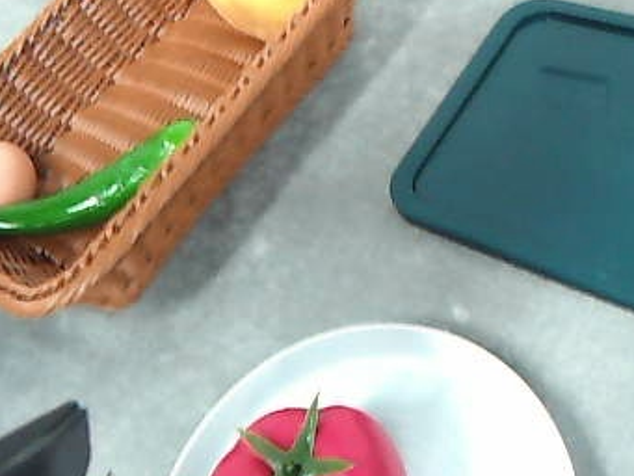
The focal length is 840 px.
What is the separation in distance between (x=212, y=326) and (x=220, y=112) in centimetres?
11.1

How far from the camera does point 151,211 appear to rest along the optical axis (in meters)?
0.424

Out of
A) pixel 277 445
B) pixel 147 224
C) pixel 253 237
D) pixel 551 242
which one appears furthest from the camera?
pixel 253 237

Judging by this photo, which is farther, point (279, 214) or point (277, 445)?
point (279, 214)

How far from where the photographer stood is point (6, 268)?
1.490ft

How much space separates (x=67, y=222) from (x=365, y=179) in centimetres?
16.8

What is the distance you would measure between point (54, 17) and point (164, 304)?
0.667 ft

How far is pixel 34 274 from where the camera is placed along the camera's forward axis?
46.4 centimetres

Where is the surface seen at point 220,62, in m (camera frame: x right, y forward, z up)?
(-0.062, 0.545, 0.113)

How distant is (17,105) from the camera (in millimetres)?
542

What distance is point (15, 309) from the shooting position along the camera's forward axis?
0.419 metres

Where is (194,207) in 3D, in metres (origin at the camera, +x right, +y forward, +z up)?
(-0.068, 0.478, 0.017)

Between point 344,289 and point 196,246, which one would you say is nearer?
point 344,289

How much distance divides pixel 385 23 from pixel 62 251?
236 millimetres

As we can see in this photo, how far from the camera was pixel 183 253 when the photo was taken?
1.581 feet

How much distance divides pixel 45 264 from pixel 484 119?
0.259 meters

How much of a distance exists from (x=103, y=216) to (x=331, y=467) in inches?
9.20

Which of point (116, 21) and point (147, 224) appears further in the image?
point (116, 21)

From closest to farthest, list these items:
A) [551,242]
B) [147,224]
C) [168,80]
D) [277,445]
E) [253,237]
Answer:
[277,445], [551,242], [147,224], [253,237], [168,80]

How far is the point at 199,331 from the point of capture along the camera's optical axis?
44.8 cm

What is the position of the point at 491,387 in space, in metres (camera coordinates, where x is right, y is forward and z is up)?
(0.075, 0.355, -0.064)

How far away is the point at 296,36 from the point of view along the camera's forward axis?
0.444 metres

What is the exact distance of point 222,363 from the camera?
432 millimetres
